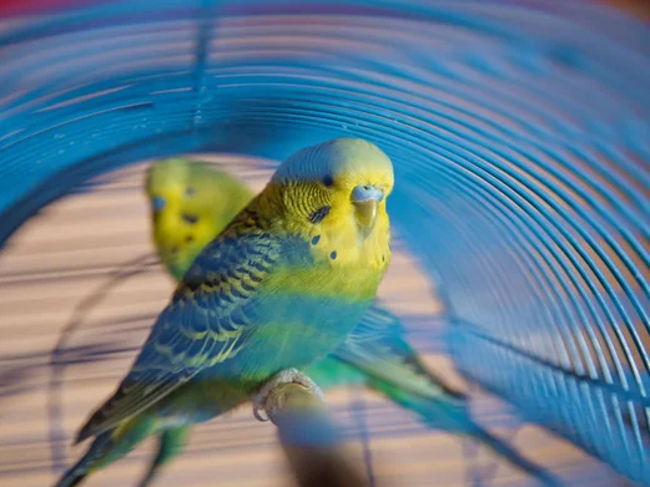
Prompt: Point x=336, y=394 to the yellow budgie behind near x=190, y=208, how far?
[1] 150 mm [2] 71 mm
Response: [2]

Prompt: Camera distance of the yellow budgie behind near x=190, y=208?
[1] 67 mm [2] 122 mm [3] 37 mm [4] 222 mm
Response: [4]

Prompt: For this photo, is point x=336, y=394 or point x=640, y=335 closer to the camera?
[1] point x=336, y=394 [2] point x=640, y=335
Response: [2]

Prompt: Find the distance between point x=1, y=369 and the camera.
[1] 212 mm [2] 419 mm
Response: [1]

Prompt: At what distance from the camera does point x=369, y=275 appear?
[1] 690 mm [2] 363 mm [3] 1315 mm [4] 190 mm
Response: [4]

Prompt: Could you tell me how far apart point x=369, y=275 and point x=640, y=335 really are?
[1] 56 mm [2] 107 mm
Response: [1]

